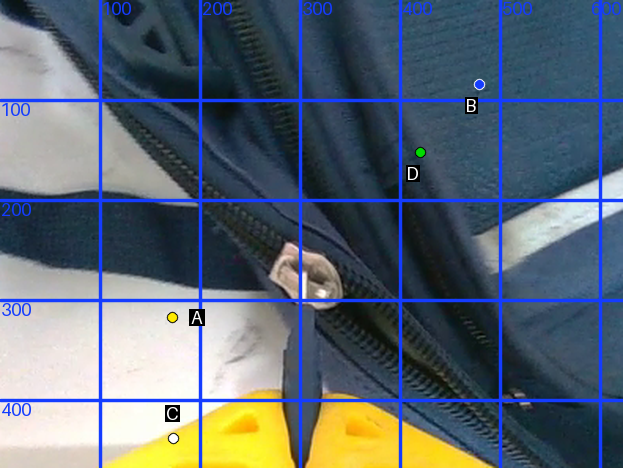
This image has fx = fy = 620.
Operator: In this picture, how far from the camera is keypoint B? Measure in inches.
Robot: 5.9
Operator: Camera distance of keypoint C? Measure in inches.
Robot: 3.0
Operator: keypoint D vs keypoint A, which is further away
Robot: keypoint A
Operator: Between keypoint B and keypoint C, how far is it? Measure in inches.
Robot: 4.4
